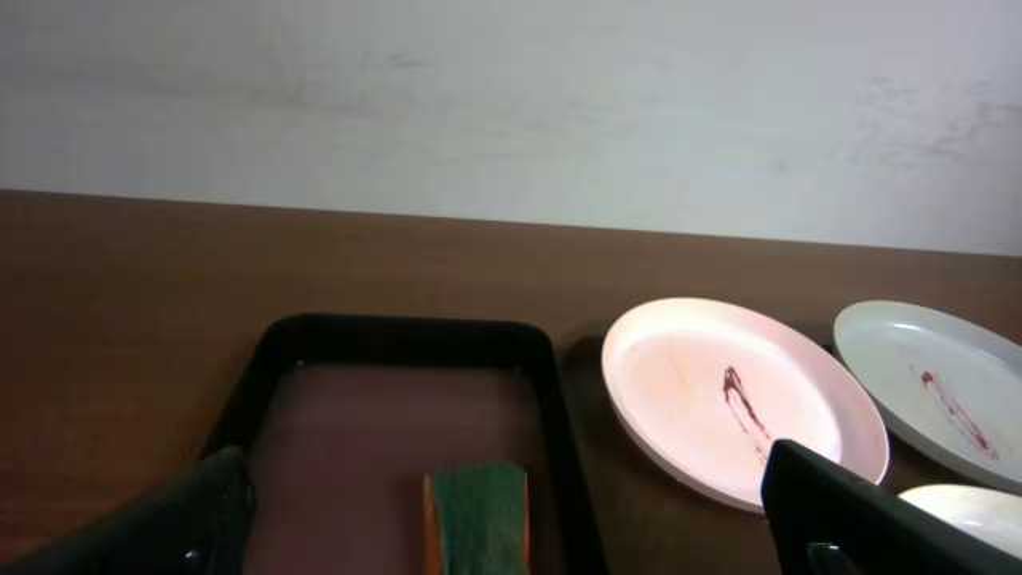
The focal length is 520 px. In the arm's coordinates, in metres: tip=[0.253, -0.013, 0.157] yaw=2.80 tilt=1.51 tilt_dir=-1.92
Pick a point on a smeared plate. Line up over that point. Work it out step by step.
Smeared plate: pixel (978, 510)
Where the gripper would land: below the picture
Gap right in the picture: about 0.286 m
Gap up in the picture: about 0.130 m
Picture right, in the arm's axes = (cos(yaw), sin(yaw)) = (cos(2.80), sin(2.80)) = (-0.942, 0.335)
Picture up, in the arm's axes = (-sin(yaw), cos(yaw)) = (-0.335, -0.942)
Move = gap right * picture right + gap up * picture up = 0.286 * (-0.942, 0.335) + 0.130 * (-0.335, -0.942) = (-0.313, -0.027) m
New position = tip + move = (0.253, -0.013) + (-0.313, -0.027) = (-0.060, -0.040) m
Distance to move = sqrt((-0.313)^2 + (-0.027)^2) = 0.314 m
Lined up to begin with (within 0.02 m)? 0.314 >= 0.02, so no
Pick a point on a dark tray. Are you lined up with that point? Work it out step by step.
Dark tray: pixel (377, 400)
Where the gripper would land: below the picture
Gap right in the picture: about -0.073 m
Gap up in the picture: about 0.195 m
Picture right, in the arm's axes = (cos(yaw), sin(yaw)) = (cos(2.80), sin(2.80)) = (-0.942, 0.335)
Picture up, in the arm's axes = (-sin(yaw), cos(yaw)) = (-0.335, -0.942)
Move = gap right * picture right + gap up * picture up = -0.073 * (-0.942, 0.335) + 0.195 * (-0.335, -0.942) = (0.003, -0.208) m
New position = tip + move = (0.253, -0.013) + (0.003, -0.208) = (0.256, -0.221) m
Distance to move = sqrt(0.003^2 + (-0.208)^2) = 0.208 m
Lined up (within 0.02 m)? 0.208 >= 0.02, so no
